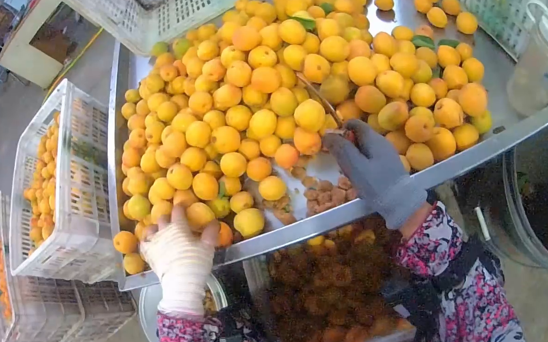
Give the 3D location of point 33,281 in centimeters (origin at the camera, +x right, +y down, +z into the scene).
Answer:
(-71.7, 32.9, 57.2)

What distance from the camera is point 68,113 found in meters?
0.588

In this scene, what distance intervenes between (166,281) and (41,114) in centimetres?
76.5

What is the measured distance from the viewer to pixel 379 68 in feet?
1.288

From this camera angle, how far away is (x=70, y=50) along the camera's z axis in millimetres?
1823

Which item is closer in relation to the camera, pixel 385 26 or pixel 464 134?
pixel 464 134

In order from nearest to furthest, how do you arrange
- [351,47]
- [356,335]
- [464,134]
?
[464,134] → [351,47] → [356,335]

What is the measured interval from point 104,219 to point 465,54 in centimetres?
82.1

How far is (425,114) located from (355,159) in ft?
0.582

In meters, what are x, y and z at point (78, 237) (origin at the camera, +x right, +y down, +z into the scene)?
(-0.419, 0.141, 0.493)

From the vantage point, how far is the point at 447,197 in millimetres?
676

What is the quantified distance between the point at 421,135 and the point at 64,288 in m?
0.992

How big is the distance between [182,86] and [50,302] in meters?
0.739

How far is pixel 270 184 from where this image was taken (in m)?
0.441

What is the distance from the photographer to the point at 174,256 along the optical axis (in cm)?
33.5

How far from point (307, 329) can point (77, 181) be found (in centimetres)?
60.9

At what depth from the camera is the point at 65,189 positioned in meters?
0.481

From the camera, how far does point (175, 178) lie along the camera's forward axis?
422 millimetres

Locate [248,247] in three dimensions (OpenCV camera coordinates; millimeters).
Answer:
(-34, 106, 383)

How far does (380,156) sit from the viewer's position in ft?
0.897

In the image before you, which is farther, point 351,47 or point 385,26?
point 385,26

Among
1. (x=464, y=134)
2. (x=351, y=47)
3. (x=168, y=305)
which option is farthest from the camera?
(x=351, y=47)
